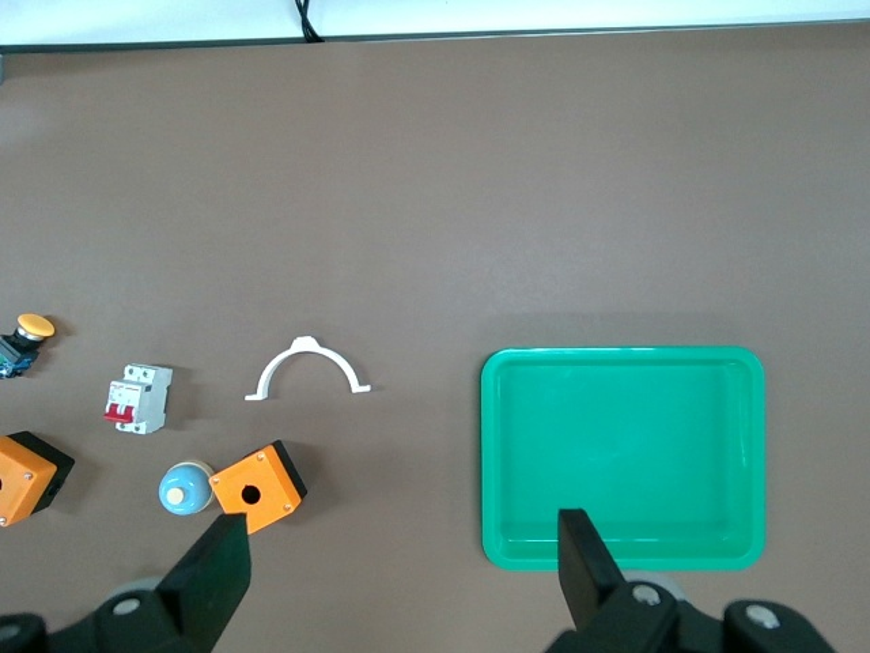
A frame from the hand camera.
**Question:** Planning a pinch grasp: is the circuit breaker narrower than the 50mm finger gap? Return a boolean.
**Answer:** false

